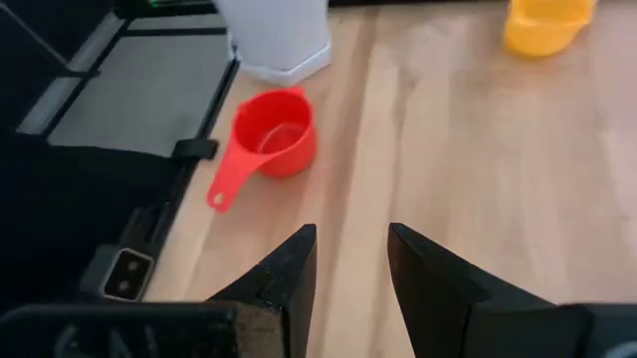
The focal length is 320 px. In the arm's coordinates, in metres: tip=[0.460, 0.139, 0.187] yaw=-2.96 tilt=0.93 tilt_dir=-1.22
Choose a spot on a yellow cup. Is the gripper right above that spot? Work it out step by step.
Yellow cup: at (542, 25)
Spot straight below the gripper: (384, 319)
Offset right in the picture ≈ 0.190 m
Offset up in the picture ≈ 0.264 m
Picture right, in the arm's axes = (cos(yaw), sin(yaw)) = (cos(-2.96), sin(-2.96)) = (-0.984, -0.181)
Picture up, in the arm's axes = (-sin(yaw), cos(yaw)) = (0.181, -0.984)
Move = offset right × picture right + offset up × picture up = 0.190 × (-0.984, -0.181) + 0.264 × (0.181, -0.984) = (-0.139, -0.294) m
Target = tip + move = (0.460, 0.139) + (-0.139, -0.294) = (0.321, -0.155) m
Distance to move = √((-0.139)² + (-0.294)²) = 0.325 m
Lined up (within 0.02 m)? 0.325 ≥ 0.02, so no
